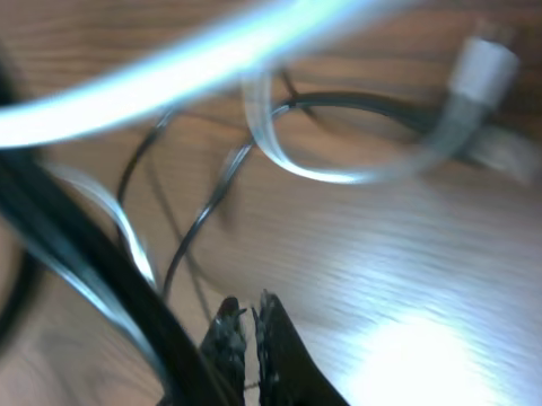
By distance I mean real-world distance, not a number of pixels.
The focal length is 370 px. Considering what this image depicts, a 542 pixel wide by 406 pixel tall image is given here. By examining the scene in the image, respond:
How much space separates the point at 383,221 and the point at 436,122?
4.3 cm

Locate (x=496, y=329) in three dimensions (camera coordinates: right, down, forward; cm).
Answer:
(8.1, 4.6, 13.9)

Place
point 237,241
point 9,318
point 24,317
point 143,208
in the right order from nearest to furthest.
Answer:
point 237,241 → point 143,208 → point 24,317 → point 9,318

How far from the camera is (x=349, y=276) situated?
0.545 ft

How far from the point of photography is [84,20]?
246mm

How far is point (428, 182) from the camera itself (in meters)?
0.14

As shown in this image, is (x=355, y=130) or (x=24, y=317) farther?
(x=24, y=317)

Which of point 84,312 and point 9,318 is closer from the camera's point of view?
point 84,312

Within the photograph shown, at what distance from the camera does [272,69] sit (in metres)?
0.17

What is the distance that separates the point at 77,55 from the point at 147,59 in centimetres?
8.0

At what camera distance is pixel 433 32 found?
0.446 feet

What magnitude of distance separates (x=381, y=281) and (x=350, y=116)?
7.1 centimetres

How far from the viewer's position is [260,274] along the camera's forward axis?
0.633 ft

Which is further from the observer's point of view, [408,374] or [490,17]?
[408,374]

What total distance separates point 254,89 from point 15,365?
1.485 ft

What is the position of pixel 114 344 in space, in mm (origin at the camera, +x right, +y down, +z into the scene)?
(-124, 113, 281)

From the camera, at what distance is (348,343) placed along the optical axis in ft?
0.56

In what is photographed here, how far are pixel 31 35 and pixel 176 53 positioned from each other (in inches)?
7.04

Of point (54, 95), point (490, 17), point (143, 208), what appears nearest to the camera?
point (490, 17)

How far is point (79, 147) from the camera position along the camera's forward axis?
0.27m

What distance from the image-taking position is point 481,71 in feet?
0.43

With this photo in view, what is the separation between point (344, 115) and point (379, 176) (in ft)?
0.10

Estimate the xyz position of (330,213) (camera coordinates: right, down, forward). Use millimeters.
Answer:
(26, 5, 167)
